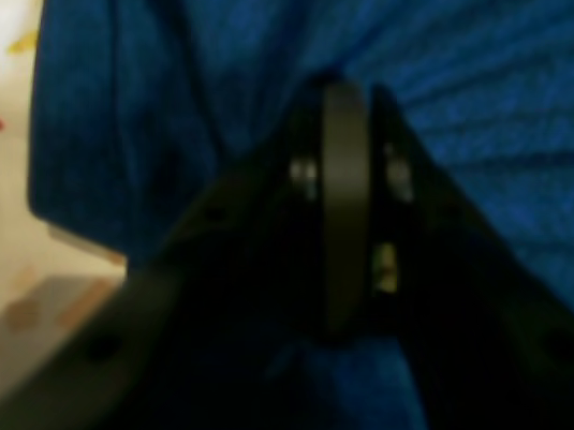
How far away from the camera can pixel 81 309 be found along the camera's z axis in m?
0.121

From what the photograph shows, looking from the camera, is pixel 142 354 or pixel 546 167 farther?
pixel 546 167

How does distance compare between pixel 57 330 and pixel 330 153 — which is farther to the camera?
pixel 57 330

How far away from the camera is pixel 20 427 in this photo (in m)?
0.058

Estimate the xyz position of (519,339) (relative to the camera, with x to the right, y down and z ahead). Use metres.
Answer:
(0.026, 0.014, 0.064)

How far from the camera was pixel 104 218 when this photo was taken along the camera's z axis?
0.392ft

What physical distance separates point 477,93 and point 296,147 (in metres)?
0.039

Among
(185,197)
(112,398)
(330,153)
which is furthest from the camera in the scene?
(185,197)

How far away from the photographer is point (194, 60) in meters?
0.115

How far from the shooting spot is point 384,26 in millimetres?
110

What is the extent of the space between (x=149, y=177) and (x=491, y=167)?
68 millimetres

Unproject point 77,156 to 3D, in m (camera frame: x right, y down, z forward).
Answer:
(-0.041, -0.012, 0.119)

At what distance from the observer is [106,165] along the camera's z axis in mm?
119

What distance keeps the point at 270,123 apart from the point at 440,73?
35 millimetres

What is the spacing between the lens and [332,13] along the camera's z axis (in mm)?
111

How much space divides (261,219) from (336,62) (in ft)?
0.133

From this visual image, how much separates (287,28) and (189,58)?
2.0 centimetres

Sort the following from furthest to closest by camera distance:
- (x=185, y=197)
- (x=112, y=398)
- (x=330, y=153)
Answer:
(x=185, y=197) > (x=330, y=153) > (x=112, y=398)

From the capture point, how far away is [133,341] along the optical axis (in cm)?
6.7

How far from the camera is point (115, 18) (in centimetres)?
11.7

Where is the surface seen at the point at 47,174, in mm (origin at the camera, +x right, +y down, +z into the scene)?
(-47, -9, 120)

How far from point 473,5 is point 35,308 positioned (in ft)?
0.343

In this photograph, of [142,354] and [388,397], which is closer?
[142,354]
